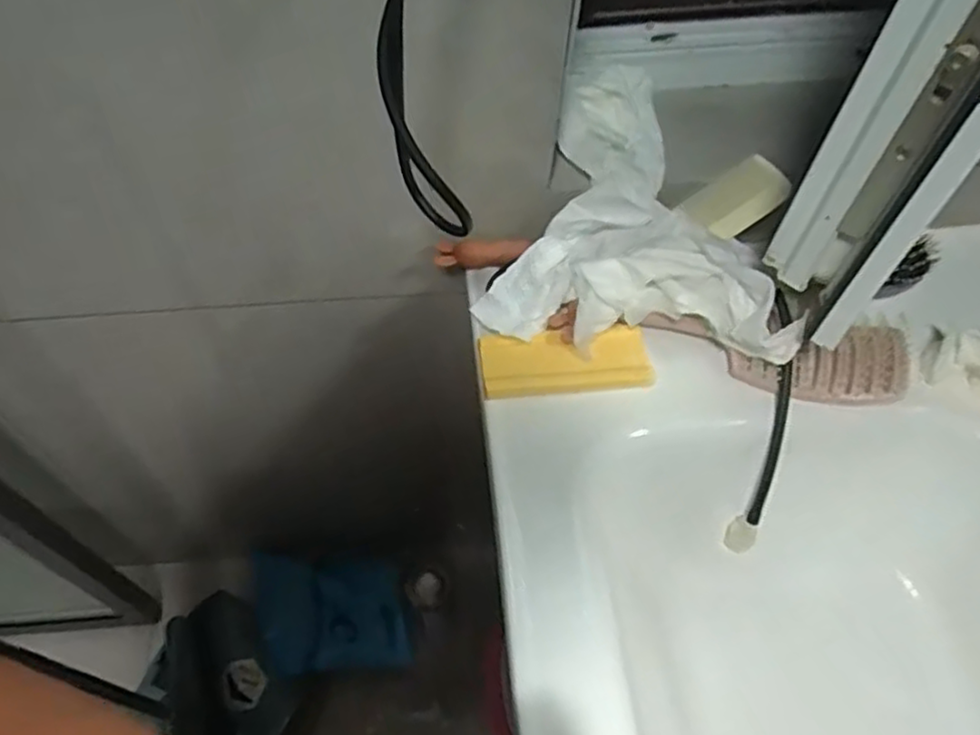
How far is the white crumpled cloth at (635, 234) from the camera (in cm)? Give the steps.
Opposite edges: (476, 321), (805, 321)
True size ≈ 26.8 cm
Size in the image = 805 − 476 = 329 px
Focal length ≈ 700 px
Depth = focal length × true size / size in the image = 700 × 26.8 / 329 = 57.0 cm
